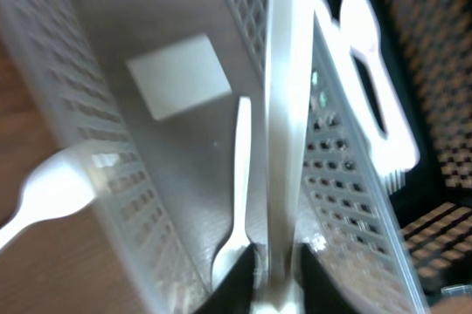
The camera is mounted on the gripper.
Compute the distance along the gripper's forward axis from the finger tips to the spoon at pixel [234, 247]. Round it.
9 centimeters
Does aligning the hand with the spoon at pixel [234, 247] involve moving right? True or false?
false
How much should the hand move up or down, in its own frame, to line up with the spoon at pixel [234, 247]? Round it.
8 centimeters down
